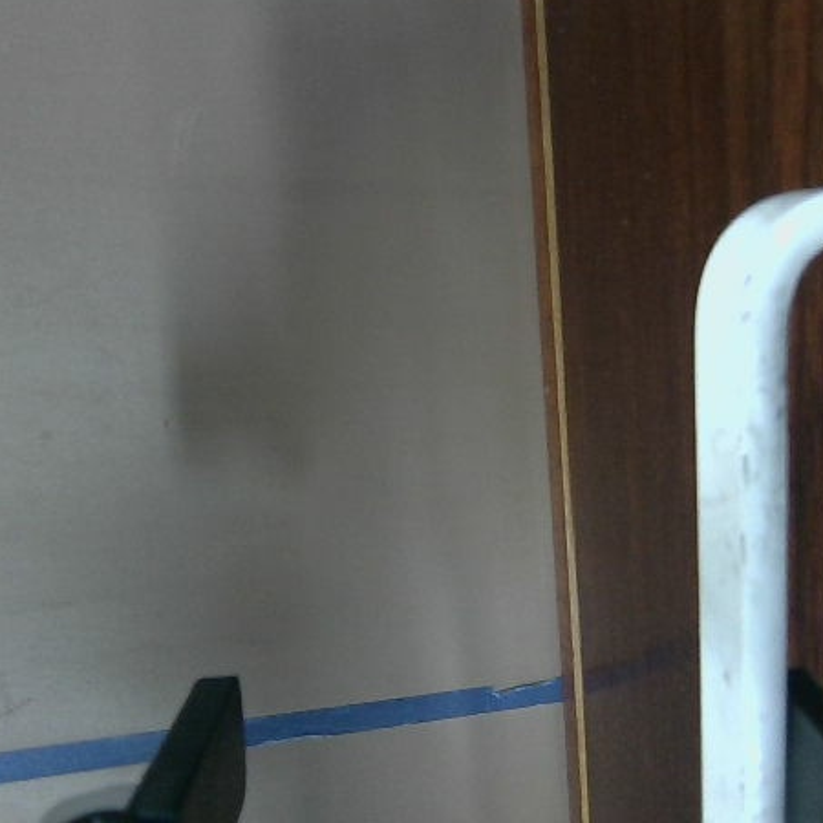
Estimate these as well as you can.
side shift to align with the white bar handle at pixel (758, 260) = Right: 3.5 cm
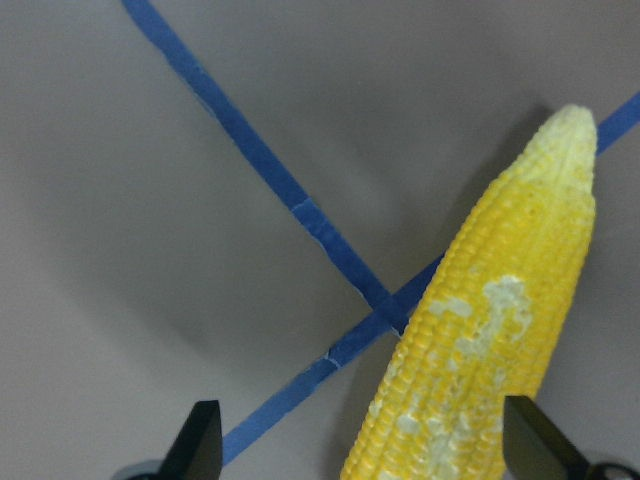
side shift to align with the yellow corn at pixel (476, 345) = Right: 3.9 cm
